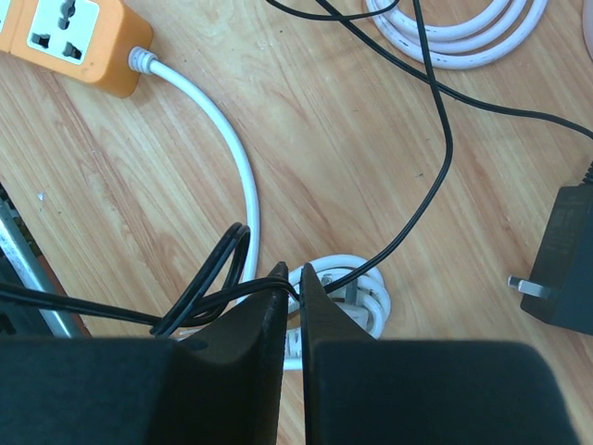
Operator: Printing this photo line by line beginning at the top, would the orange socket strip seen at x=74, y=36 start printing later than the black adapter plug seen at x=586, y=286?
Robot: no
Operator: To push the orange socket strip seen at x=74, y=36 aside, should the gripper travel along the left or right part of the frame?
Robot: left
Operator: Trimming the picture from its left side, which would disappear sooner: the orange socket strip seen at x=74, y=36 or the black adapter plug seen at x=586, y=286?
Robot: the orange socket strip
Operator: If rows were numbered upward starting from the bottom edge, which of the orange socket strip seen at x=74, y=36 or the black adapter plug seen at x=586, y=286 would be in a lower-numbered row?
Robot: the black adapter plug
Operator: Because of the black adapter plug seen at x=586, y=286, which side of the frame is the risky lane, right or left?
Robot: right
